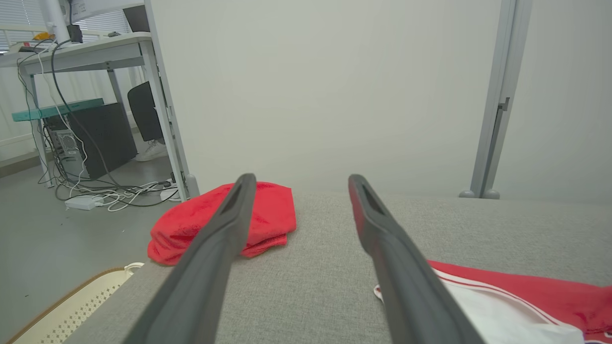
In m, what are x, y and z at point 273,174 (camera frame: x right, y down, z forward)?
(-0.117, 0.010, 0.866)

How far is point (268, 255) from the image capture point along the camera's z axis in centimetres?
32.8

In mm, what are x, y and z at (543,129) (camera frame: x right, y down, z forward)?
(620, -112, 598)

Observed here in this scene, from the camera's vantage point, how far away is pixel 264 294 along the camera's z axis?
0.891ft

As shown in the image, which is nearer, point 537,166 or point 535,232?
point 535,232

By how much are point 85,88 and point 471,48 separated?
3.528 meters

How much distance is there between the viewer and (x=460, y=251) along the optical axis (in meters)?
0.300

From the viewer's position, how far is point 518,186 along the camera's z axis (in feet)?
2.202

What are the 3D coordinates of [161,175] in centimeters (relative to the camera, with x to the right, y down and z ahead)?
(-97.2, 2.2, 163.4)

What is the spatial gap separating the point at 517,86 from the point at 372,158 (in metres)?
0.407

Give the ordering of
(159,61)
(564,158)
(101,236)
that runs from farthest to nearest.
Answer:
(101,236), (159,61), (564,158)

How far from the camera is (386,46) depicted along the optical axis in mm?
615

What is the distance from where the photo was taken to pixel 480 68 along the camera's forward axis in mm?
579

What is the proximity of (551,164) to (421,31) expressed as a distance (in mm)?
505

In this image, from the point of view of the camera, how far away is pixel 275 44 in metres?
0.689

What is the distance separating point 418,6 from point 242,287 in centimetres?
69.9

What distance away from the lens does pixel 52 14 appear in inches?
39.99

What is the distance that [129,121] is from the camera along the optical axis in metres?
2.051

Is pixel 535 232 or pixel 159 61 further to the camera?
pixel 159 61

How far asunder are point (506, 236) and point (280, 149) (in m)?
0.635

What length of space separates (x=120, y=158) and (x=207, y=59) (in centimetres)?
155.4

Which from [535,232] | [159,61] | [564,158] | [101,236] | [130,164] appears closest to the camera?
[535,232]

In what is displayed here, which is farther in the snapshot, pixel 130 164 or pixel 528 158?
pixel 130 164
